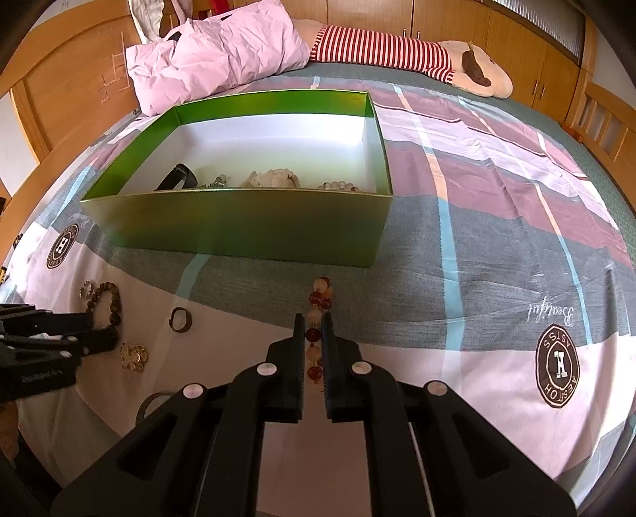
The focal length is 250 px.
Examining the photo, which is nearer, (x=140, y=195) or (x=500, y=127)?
(x=140, y=195)

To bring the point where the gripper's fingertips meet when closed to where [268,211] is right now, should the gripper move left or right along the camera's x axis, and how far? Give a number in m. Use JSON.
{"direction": "left", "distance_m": 0.029}

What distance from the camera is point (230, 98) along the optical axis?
0.257 m

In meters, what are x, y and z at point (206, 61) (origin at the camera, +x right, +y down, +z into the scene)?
(-0.273, -0.501, 0.425)

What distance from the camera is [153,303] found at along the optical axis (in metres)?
0.172

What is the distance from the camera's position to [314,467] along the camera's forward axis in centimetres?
10.7

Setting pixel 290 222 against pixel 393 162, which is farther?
pixel 393 162

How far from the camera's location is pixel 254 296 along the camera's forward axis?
0.575 ft

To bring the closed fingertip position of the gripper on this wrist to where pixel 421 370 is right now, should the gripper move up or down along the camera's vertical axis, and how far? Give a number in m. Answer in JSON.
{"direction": "down", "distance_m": 0.038}

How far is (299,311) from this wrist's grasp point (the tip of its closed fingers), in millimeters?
41

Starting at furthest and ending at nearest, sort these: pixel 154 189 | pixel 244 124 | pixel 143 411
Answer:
pixel 244 124 → pixel 154 189 → pixel 143 411

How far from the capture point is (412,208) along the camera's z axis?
222 mm

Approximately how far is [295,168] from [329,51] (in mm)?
773

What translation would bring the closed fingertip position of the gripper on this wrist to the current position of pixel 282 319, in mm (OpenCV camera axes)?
(-23, 5, 36)

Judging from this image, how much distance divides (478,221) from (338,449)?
24.3cm

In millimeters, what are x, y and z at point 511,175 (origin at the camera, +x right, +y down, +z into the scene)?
(305, -129, 269)

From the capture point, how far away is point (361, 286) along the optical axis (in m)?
0.178

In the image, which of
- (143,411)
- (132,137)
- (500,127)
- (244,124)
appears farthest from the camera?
(500,127)

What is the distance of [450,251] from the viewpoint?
194 mm

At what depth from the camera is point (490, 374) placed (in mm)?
130

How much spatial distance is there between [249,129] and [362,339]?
0.299 meters

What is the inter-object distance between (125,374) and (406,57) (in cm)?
109.1

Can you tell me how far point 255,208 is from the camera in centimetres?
14.6

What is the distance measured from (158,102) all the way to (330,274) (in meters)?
0.605

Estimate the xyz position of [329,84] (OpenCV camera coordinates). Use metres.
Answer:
(0.038, -0.419, 0.480)

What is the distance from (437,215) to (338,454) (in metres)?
0.220

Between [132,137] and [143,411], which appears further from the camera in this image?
[132,137]
